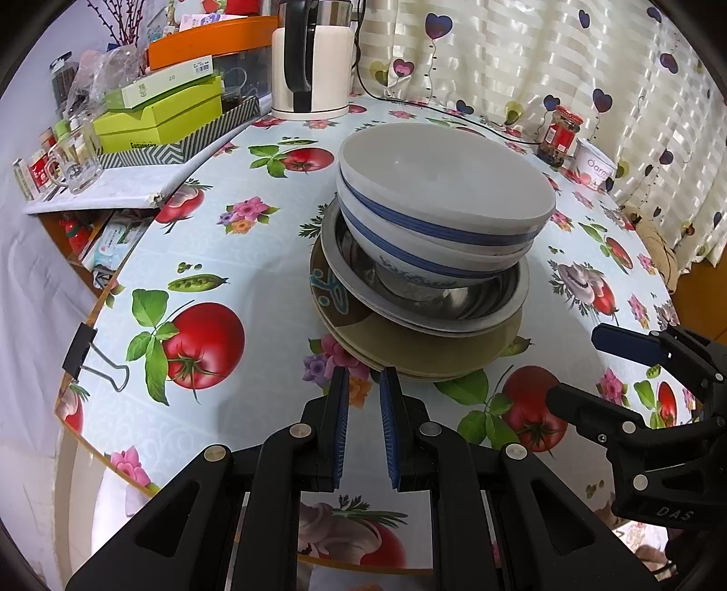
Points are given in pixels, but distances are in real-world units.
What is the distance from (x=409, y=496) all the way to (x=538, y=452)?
0.319ft

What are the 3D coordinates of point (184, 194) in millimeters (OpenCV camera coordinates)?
(-204, -127, 257)

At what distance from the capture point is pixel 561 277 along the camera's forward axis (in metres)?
0.240

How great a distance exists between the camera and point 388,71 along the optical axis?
471 mm

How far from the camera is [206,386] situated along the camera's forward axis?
15.6 cm

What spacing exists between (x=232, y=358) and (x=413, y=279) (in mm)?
125

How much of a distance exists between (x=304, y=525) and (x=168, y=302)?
0.188 meters

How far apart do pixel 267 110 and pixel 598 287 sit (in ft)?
2.145

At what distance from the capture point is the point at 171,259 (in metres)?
0.208

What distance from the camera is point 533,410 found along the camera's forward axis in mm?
164

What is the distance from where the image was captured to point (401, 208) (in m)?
0.096

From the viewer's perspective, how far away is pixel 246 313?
7.38 inches

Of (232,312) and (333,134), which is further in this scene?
(333,134)

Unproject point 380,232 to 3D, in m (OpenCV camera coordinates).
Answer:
(0.007, -0.029, 0.109)

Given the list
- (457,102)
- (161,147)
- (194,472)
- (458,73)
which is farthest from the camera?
(457,102)

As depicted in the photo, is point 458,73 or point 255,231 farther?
point 458,73

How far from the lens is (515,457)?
0.201 ft

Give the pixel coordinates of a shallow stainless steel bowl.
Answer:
(481, 309)
